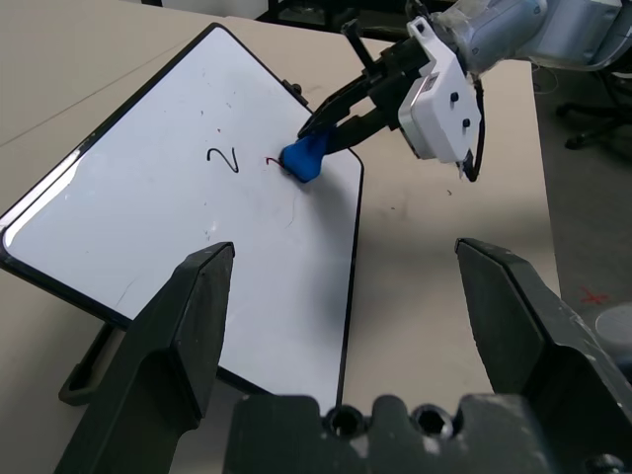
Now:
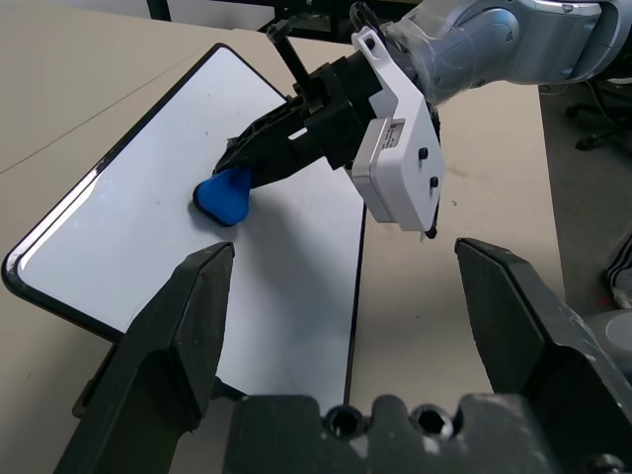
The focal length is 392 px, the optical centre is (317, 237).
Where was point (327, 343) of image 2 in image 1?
[322, 328]
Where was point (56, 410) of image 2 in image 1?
[43, 394]
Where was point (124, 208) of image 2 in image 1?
[116, 184]
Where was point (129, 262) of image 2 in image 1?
[121, 239]
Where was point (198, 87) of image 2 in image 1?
[193, 66]
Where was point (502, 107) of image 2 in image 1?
[497, 99]
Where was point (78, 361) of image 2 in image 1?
[66, 345]
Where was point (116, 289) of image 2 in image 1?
[107, 266]
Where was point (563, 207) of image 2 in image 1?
[552, 205]
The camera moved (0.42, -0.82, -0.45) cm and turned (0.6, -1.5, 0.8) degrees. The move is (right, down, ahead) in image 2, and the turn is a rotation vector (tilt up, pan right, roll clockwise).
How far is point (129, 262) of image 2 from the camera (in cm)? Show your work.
Same point in image 1: (121, 239)
Lens distortion: small
Corrected for the turn = (121, 239) rotated by (-0.6, 1.5, -0.8) degrees = (134, 246)
Parallax in y = 246 − 262 = -16 px
Pixels from centre = 246 − 237 = 9 px
Depth = (focal length × move down − pixels from centre × move ahead) ÷ parallax = (392 × (-0.82) − 9 × (-0.45)) ÷ (-16) = (-321.44 − (-4.05)) ÷ (-16) = -317.39 ÷ (-16) = 19.8 cm
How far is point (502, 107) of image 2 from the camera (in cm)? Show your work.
Same point in image 1: (497, 99)
Lens distortion: small
Corrected for the turn = (497, 99) rotated by (-0.6, 1.5, -0.8) degrees = (507, 99)
Parallax in y = 99 − 107 = -8 px, too small to triangulate
Estimated depth ≈ 55.0 cm
